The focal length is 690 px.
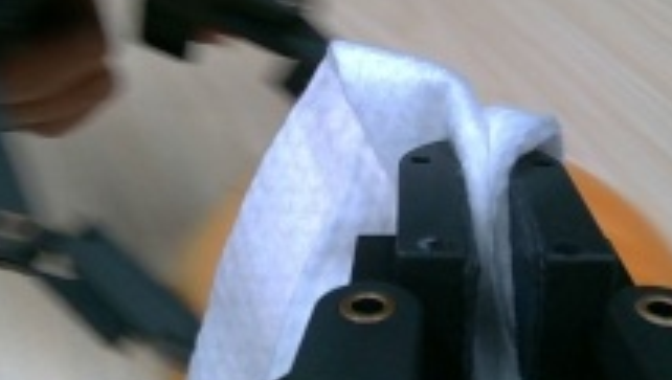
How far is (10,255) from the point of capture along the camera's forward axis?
0.130 metres

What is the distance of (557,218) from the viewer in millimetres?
77

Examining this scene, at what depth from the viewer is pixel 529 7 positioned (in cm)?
34.4

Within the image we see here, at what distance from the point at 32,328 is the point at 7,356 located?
0.038ft

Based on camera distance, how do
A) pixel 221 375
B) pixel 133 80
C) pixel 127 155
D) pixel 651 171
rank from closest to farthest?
pixel 221 375, pixel 651 171, pixel 127 155, pixel 133 80

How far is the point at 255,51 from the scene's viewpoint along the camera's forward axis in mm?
340

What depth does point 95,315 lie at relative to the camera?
0.132 m

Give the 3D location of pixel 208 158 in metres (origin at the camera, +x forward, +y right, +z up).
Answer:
(0.299, -0.053, 0.014)

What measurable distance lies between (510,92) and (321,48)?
0.165 meters

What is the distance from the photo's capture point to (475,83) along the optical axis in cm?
31.3

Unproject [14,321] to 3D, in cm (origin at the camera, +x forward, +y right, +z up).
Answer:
(25.7, -11.3, -4.6)

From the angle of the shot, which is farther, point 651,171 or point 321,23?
point 321,23

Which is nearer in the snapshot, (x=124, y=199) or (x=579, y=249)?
(x=579, y=249)

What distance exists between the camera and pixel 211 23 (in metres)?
0.172

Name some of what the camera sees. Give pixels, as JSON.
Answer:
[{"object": "white wipe", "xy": [325, 196]}]

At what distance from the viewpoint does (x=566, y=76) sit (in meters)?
0.310

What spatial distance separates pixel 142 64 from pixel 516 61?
7.15 inches

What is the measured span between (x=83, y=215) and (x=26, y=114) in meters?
0.091
